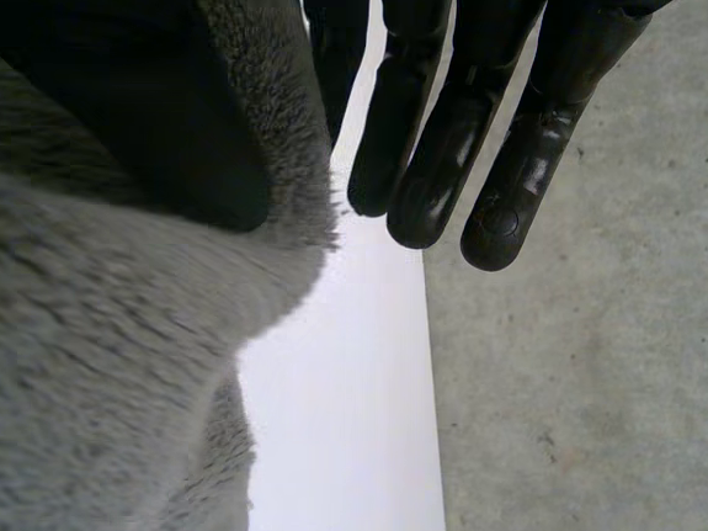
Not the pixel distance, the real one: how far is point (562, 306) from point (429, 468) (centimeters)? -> 20.7 centimetres.
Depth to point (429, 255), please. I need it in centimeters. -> 53.2 centimetres.
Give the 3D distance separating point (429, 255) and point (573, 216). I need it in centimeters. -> 14.8 centimetres.
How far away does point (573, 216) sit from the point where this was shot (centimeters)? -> 48.1 centimetres.
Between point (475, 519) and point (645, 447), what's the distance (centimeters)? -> 17.6 centimetres.
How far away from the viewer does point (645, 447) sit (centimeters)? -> 44.5 centimetres.
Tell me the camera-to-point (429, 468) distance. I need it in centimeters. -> 48.4 centimetres.
